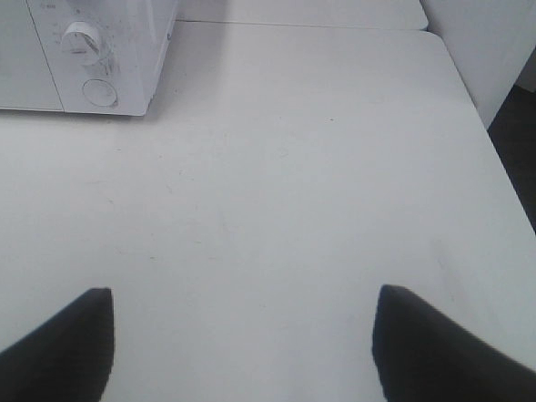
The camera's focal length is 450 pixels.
Tell me the sideways offset of the larger white power knob @ (84, 43) relative to the end effector. Answer in cm. Answer: Left by 14.4cm.
Tell me the sideways offset of the microwave @ (37, 55) relative to the end effector. Answer in cm. Answer: Left by 20.1cm.
Along the approach axis only, how far from the fingertips to the microwave @ (37, 55) (cm)? Answer: 38.9cm.
Given the gripper's current pointing direction, how far ahead of the fingertips is the larger white power knob @ (84, 43) (cm)? Answer: 35.8cm.
